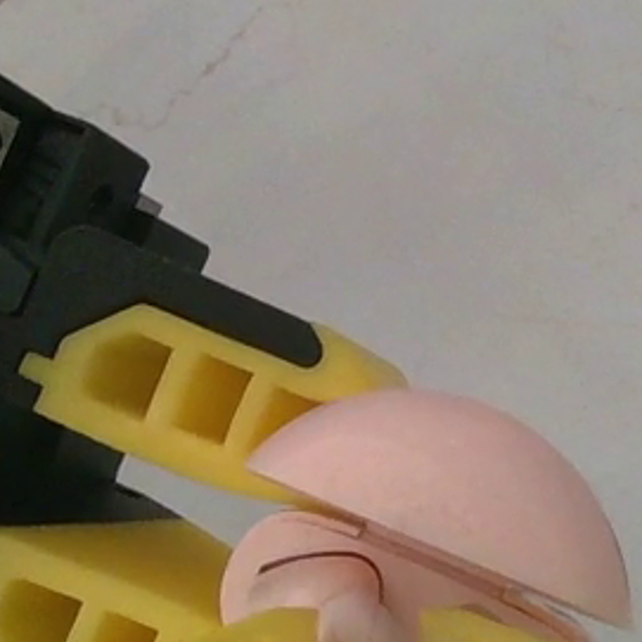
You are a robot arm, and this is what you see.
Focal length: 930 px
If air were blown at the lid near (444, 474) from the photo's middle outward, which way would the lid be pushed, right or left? right
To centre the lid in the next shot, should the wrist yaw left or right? right
